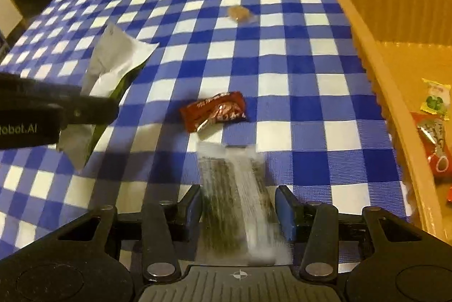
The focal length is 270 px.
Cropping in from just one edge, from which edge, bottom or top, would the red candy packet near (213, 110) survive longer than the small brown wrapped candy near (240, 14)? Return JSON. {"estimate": "top"}
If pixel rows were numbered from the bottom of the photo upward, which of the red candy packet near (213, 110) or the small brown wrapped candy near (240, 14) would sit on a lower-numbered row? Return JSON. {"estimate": "the red candy packet"}
